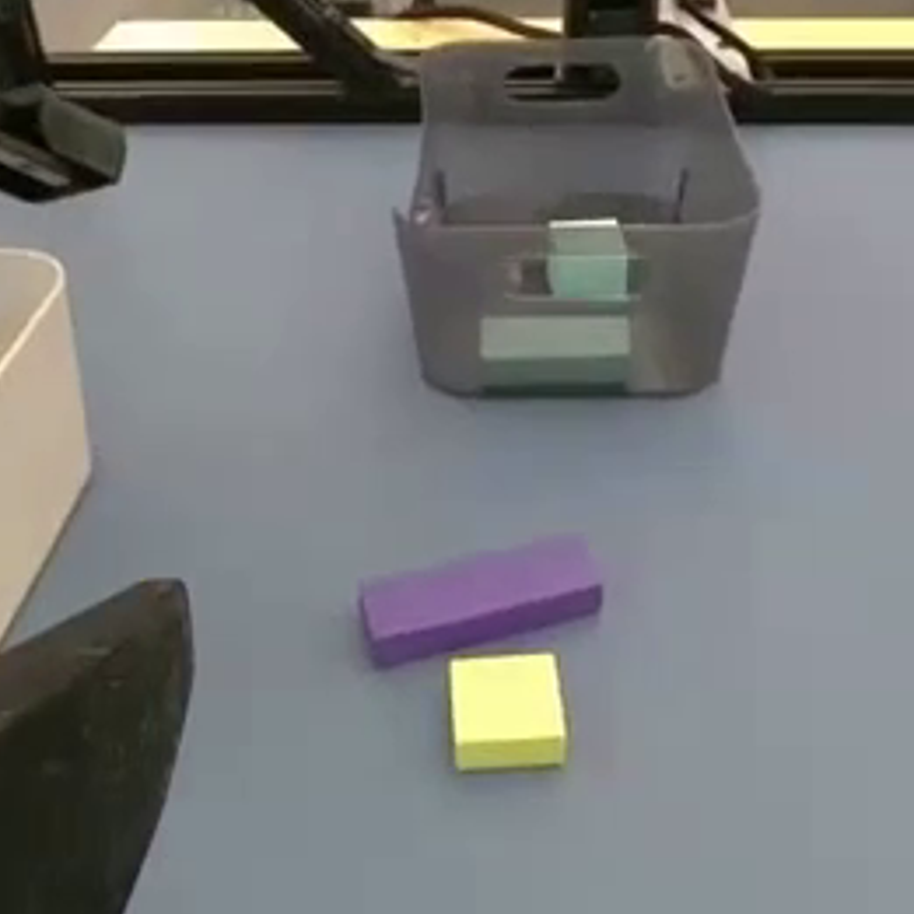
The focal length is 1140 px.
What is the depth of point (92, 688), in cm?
8.4
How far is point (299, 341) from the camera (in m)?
0.497
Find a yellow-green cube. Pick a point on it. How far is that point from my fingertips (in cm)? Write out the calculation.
Where the fingertips would meet: at (593, 620), depth ≈ 10.9 cm
Yellow-green cube: at (509, 709), depth ≈ 32.0 cm
Ahead = object depth - fingertip depth = 32.0 - 10.9 = 21.1 cm
Right of the fingertips ≈ -0.3 cm
Down from the fingertips ≈ 6.1 cm
Total distance = √(ahead² + right² + down²) = √(21.1² + (-0.3)² + 6.1²) = 22.0 cm
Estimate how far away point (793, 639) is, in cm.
35.6
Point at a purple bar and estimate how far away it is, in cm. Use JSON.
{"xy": [478, 597], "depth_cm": 35.4}
